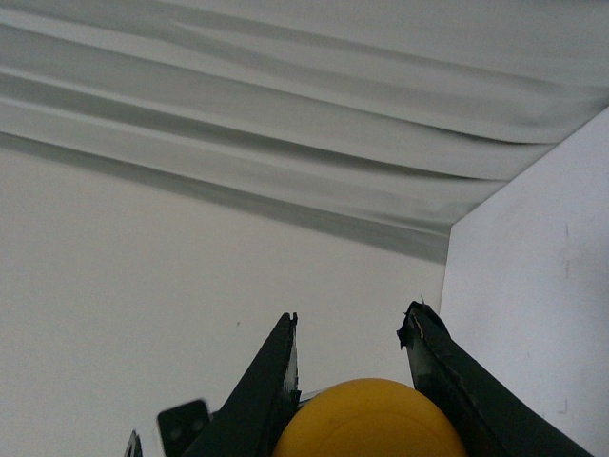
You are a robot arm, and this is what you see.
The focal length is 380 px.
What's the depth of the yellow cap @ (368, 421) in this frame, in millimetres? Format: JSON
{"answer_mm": 66}
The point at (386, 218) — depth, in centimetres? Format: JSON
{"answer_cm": 87.3}
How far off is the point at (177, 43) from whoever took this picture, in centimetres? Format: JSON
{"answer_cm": 45.9}
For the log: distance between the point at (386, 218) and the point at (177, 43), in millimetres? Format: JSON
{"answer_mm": 573}
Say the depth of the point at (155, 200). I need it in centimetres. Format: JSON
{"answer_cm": 89.5}
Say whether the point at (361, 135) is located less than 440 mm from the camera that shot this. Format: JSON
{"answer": false}
